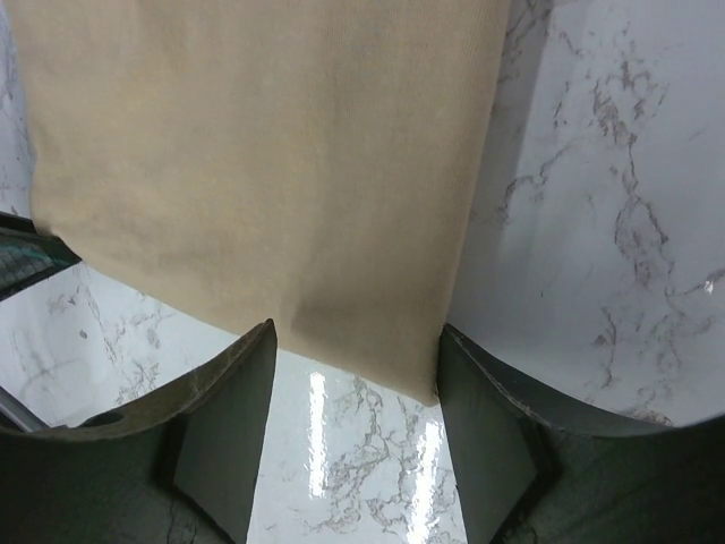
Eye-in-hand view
Input: Who's closer to the camera, the surface at (x=491, y=449) or the surface at (x=665, y=346)?
Output: the surface at (x=491, y=449)
Input: Under 340 mm from the camera, the surface at (x=171, y=170)? (yes/no)
Output: yes
Input: Give me the depth of the surface at (x=519, y=134). (Unit: millimetres)
Output: 121 mm
Input: So how far is the surface at (x=491, y=449) from the surface at (x=508, y=360)? (Unit: millimetres)
Output: 58 mm
Input: What's the depth of the surface at (x=508, y=360) in this frame? (Unit: millimetres)
Output: 142 mm
Input: Is the surface at (x=153, y=453) less than 90 mm from the camera? (yes/no)
Output: yes
Input: how far away is the surface at (x=593, y=75) from the camera in this shot
(Unit: millimetres)
Output: 108 mm
